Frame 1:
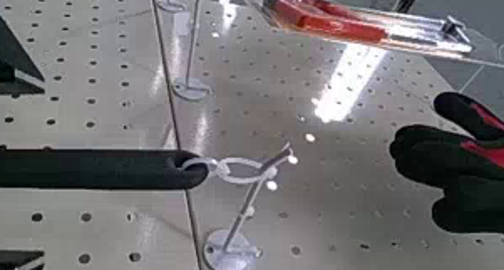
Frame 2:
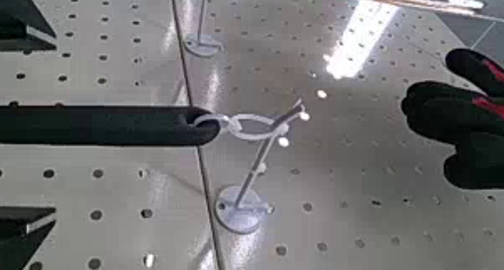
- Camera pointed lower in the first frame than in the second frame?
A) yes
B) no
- B
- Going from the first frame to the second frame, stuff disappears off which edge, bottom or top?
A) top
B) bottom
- A
